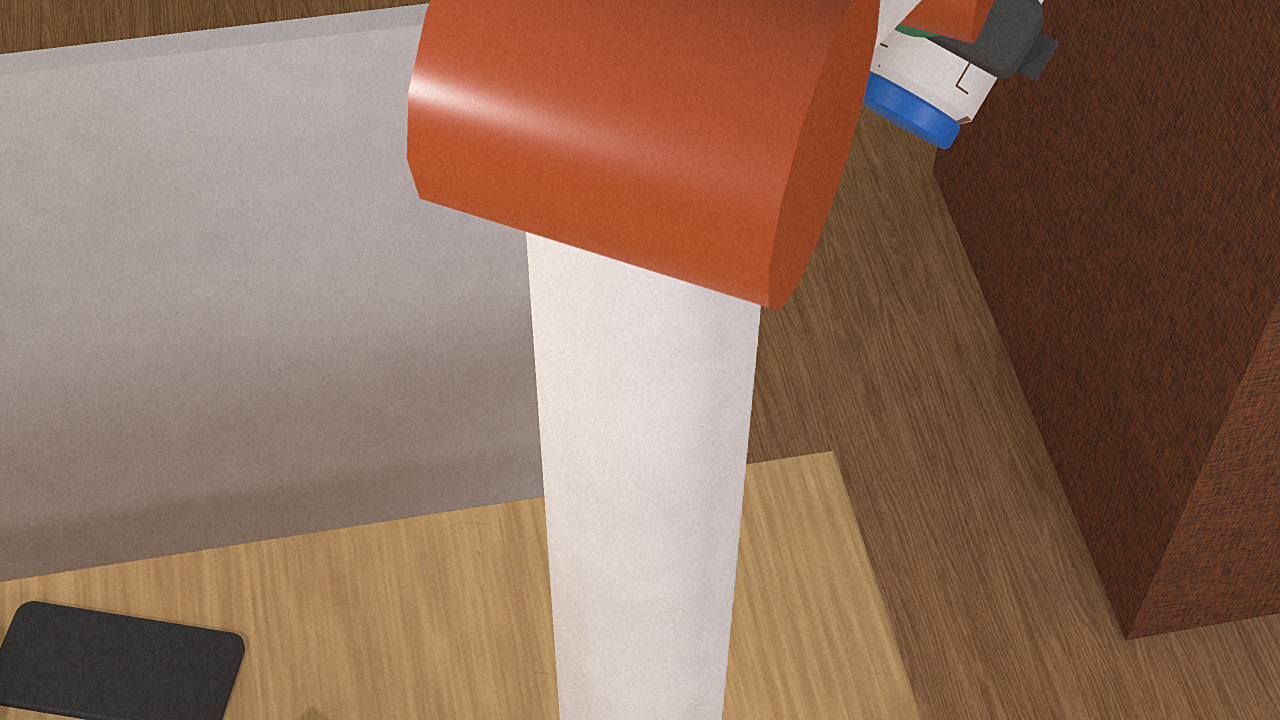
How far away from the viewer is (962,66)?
0.995 meters

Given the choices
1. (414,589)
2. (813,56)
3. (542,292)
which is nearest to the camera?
(813,56)

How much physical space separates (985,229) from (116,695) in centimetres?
135.0

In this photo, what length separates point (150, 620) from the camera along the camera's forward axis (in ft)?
3.920

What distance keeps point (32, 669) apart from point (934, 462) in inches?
47.14

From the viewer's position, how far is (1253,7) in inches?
60.36

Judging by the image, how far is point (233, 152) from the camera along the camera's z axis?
1.339 m

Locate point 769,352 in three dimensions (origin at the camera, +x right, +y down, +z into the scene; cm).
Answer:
(15.1, -0.9, 223.1)

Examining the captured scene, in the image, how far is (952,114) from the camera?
1008mm

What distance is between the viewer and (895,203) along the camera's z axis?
238.2 centimetres

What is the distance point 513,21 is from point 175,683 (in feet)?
2.737

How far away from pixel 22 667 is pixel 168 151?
369 mm

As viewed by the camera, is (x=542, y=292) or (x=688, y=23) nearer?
(x=688, y=23)

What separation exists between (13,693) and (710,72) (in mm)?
886

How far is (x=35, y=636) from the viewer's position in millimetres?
1186

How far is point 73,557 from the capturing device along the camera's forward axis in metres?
1.676

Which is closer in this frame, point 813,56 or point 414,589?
point 813,56

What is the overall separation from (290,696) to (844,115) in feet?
2.642

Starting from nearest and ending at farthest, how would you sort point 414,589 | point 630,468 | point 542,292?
1. point 542,292
2. point 630,468
3. point 414,589

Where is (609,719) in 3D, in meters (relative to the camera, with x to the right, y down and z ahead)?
(-0.011, 0.127, 0.675)

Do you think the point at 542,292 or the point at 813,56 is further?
the point at 542,292

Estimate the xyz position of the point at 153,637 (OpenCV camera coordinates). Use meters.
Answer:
(-0.301, 0.172, 1.187)

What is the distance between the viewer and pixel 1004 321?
2.228 metres
